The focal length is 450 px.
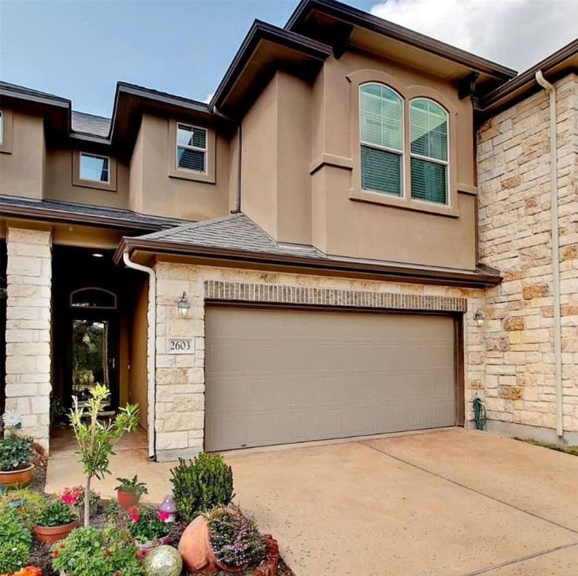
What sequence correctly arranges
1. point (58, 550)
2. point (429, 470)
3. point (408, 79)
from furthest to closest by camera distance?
point (408, 79)
point (429, 470)
point (58, 550)

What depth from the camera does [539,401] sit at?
737 cm

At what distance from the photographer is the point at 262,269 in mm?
6859

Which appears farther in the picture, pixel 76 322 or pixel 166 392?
pixel 76 322

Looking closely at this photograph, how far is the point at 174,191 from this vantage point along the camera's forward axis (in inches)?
360

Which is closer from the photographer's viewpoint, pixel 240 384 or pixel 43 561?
pixel 43 561

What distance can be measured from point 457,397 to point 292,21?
7.13m

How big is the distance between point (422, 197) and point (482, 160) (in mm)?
1735

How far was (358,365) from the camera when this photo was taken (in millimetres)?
7574

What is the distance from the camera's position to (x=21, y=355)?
6.36 meters

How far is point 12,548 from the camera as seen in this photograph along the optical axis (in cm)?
296

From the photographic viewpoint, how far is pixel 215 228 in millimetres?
7133

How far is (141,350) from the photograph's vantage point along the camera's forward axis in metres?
8.34

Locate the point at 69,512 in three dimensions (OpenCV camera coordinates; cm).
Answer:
(-177, 181, 361)

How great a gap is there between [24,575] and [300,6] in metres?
7.58

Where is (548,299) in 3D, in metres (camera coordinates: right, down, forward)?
(4.25, 0.19, 7.36)

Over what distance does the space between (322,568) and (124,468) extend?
3.40 meters

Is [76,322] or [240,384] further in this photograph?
[76,322]

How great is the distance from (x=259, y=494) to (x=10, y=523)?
236 cm

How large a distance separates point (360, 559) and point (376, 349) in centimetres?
456

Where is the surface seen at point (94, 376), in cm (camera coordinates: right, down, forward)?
(-409, 187, 945)

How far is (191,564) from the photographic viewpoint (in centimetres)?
313

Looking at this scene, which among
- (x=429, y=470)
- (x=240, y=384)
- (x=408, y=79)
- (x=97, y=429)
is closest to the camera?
(x=97, y=429)
